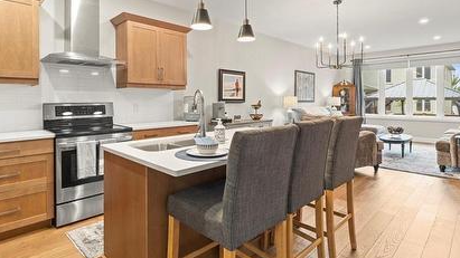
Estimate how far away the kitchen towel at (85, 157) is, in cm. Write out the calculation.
Edge pixels: (85, 141), (86, 178)
Actual size ≈ 37.6 cm
Size in the image = sqrt((86 - 85)^2 + (178 - 141)^2) = 37 px
Focal length ≈ 260 px
Depth = focal length * actual size / size in the image = 260 * 37.6 / 37 = 264.2 cm
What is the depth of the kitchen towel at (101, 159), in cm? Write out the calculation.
Edge pixels: (101, 144), (101, 175)
Actual size ≈ 31.8 cm
Size in the image = 175 - 144 = 31 px
Depth = focal length * actual size / size in the image = 260 * 31.8 / 31 = 266.7 cm
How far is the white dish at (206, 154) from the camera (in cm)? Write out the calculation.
Edge pixels: (185, 152), (227, 153)
Actual size ≈ 24.6 cm
Size in the image = sqrt((227 - 185)^2 + (153 - 152)^2) = 42 px
Depth = focal length * actual size / size in the image = 260 * 24.6 / 42 = 152.3 cm
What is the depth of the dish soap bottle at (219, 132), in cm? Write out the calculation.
Edge pixels: (219, 118), (219, 143)
Actual size ≈ 18.0 cm
Size in the image = 143 - 118 = 25 px
Depth = focal length * actual size / size in the image = 260 * 18.0 / 25 = 187.2 cm
